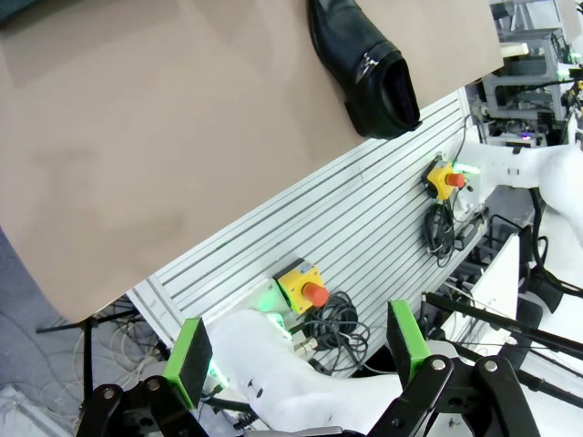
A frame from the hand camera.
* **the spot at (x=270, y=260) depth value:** 64.2cm.
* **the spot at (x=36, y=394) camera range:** 102.6cm.
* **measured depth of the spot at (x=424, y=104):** 59.5cm.
